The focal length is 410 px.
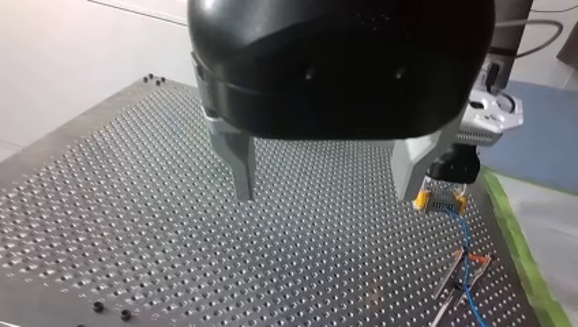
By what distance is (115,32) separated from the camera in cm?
145.3

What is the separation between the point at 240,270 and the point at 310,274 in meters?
0.09

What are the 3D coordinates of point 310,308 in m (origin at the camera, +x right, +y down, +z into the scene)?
(0.020, 0.158, 0.495)

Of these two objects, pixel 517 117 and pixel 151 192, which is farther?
pixel 151 192

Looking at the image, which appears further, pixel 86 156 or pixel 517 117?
pixel 86 156

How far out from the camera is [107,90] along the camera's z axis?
5.190ft

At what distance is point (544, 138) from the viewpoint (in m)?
1.17

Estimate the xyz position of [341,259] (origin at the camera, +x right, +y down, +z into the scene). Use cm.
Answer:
(6.7, 11.7, 58.2)

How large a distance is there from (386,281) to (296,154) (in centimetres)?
34.2

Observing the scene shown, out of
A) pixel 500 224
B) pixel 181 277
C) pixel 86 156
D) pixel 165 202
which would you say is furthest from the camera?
pixel 500 224

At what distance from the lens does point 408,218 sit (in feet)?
2.34

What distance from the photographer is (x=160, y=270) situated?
19.41 inches

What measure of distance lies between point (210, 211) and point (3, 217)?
0.831 feet

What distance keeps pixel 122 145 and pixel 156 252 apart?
10.71 inches

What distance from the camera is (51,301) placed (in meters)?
0.42

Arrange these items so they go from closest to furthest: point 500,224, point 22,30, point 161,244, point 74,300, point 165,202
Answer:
point 74,300 → point 161,244 → point 165,202 → point 500,224 → point 22,30

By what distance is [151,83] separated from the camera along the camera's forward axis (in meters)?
0.97

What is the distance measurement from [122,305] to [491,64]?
1.603 ft

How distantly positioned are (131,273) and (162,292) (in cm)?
4.6

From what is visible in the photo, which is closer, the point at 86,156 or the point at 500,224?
the point at 86,156

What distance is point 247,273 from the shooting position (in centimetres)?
51.9

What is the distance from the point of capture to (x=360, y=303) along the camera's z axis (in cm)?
51.8

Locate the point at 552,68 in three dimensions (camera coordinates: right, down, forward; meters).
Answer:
(0.919, -0.382, 1.473)
